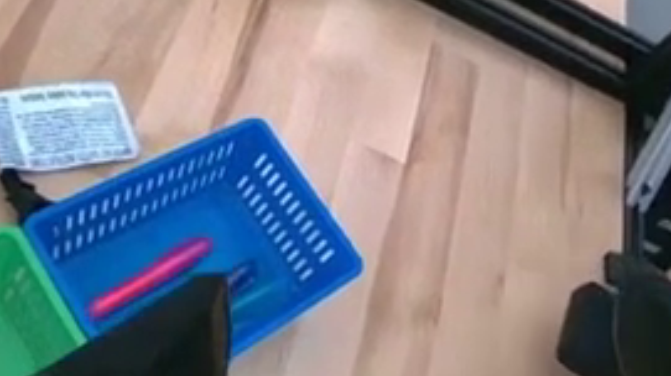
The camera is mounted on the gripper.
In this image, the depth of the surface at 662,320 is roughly 9.3 cm.
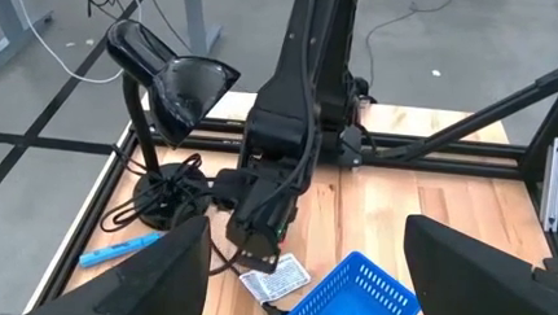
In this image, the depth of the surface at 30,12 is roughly 300.5 cm.
